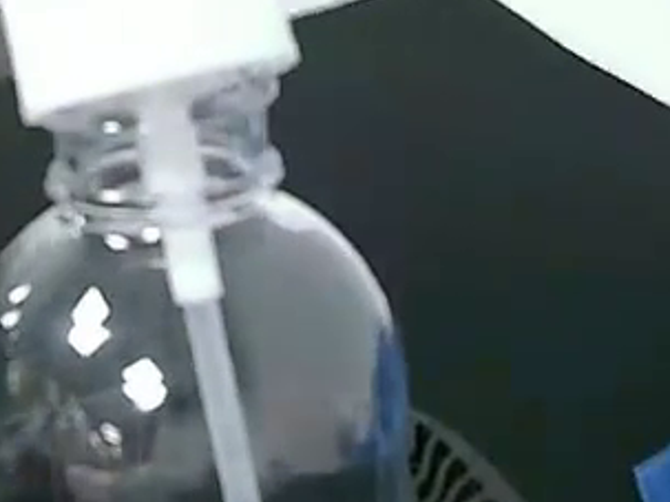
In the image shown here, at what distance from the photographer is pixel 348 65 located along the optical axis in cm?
40.6

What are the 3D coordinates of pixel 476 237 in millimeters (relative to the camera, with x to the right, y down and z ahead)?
(45, -4, 326)

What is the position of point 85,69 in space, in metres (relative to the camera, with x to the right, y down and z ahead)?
(-0.022, -0.016, 0.086)

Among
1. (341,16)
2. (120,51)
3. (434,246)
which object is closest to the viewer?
(120,51)

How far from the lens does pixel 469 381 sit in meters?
0.279

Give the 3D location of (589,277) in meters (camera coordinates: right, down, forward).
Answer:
(0.078, 0.008, 0.318)

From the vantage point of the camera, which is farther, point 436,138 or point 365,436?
point 436,138

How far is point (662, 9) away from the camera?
429mm

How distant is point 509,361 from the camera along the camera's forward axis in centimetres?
28.6

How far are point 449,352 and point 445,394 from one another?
0.050ft

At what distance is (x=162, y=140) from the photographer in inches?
3.56

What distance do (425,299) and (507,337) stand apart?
26mm

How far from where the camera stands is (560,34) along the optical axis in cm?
47.6

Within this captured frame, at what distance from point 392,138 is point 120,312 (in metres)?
0.279

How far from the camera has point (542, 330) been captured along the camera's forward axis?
29.5 centimetres

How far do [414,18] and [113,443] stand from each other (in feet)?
1.228

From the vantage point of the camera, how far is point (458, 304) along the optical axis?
30.2 centimetres

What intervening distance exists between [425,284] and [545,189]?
2.71 inches

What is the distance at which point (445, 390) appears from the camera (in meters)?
0.275

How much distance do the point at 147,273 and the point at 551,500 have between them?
18.5 cm

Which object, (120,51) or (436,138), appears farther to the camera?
(436,138)

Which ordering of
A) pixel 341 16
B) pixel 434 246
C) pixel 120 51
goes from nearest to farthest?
1. pixel 120 51
2. pixel 434 246
3. pixel 341 16
